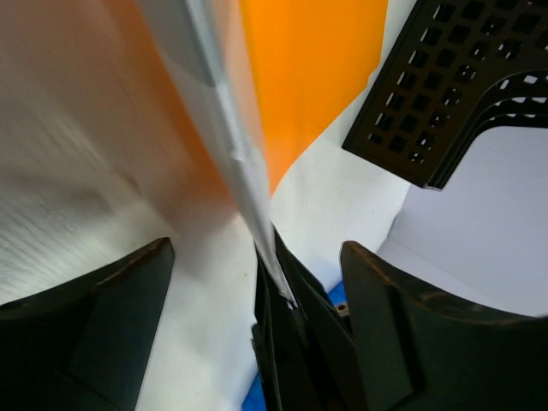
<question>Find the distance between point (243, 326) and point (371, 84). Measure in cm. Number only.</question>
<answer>29.6</answer>
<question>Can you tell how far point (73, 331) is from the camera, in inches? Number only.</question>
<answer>2.9</answer>
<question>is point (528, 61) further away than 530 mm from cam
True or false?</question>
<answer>false</answer>
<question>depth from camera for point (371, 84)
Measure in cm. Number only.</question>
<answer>31.5</answer>
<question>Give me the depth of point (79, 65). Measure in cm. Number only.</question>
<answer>11.2</answer>
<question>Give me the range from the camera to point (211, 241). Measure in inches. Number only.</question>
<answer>9.4</answer>
